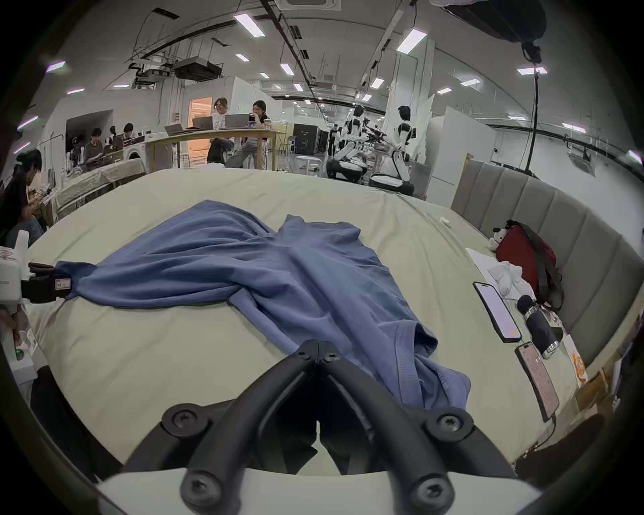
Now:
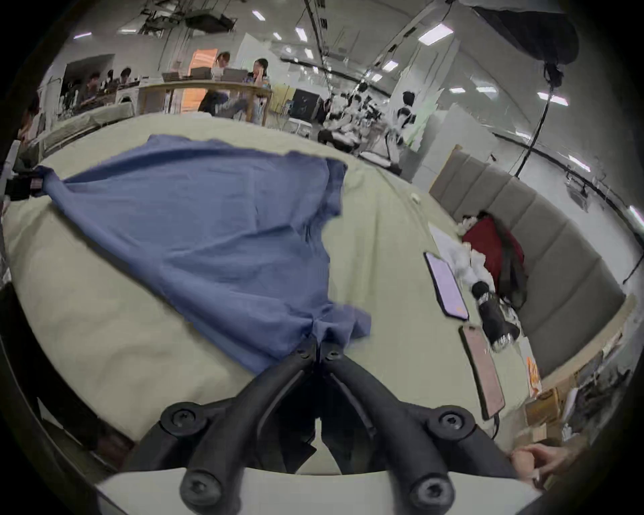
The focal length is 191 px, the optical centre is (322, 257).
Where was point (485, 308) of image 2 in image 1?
[532, 321]
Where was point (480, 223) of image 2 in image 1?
[510, 233]
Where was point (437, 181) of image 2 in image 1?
[457, 195]
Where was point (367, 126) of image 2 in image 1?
[370, 149]
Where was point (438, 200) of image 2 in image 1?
[462, 215]
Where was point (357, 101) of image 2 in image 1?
[356, 126]
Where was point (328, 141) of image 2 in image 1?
[338, 172]
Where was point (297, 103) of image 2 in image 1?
[298, 138]
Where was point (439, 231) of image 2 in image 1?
[477, 253]
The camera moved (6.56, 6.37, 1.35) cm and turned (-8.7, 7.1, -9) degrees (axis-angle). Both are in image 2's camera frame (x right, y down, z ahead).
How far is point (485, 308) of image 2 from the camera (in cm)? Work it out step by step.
Same point in image 1: (532, 321)
Lens distortion: too large to triangulate
Depth by eye ≈ 29.5 cm
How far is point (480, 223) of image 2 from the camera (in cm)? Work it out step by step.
Same point in image 1: (510, 233)
Lens distortion: too large to triangulate
Depth by eye ≈ 51.1 cm
